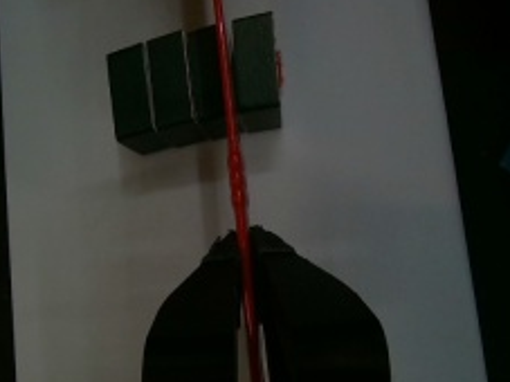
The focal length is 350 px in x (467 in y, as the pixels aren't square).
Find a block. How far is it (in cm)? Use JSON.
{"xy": [129, 75], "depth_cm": 17.7}
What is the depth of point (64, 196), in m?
0.227
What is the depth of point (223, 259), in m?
0.105
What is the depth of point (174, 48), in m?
0.173
